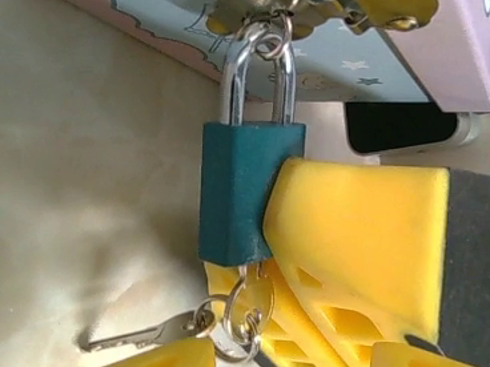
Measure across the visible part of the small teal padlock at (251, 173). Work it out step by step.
True size ~ 4.3 cm
Opposite edges: (246, 264), (260, 22)
Size in the image = sqrt((260 - 246)**2 + (264 - 22)**2) = 242 px
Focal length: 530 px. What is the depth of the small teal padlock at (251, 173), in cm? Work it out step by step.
Distance = focal length * true size / size in the image = 530 * 4.3 / 242 = 9.4 cm
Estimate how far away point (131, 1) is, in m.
0.101
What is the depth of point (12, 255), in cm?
9.8
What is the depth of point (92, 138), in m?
0.115
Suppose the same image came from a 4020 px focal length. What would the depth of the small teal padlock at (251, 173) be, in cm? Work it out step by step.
Distance = focal length * true size / size in the image = 4020 * 4.3 / 242 = 71.4 cm
